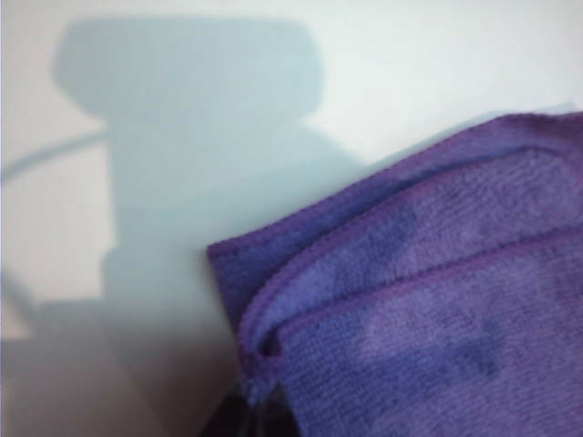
Q1. How far is pixel <516, 167> from where the picture was taken?
1. 0.282 m
2. 0.139 m
A1. 2

Q2. I'd like the distance from the camera to pixel <417, 413>.
1. 0.553 m
2. 0.271 m
3. 1.132 m
4. 0.132 m
A2. 4

Q3. Does pixel <212, 46> fall at a range of less than 0.2 m from the camera?
1. Yes
2. No
A3. 1

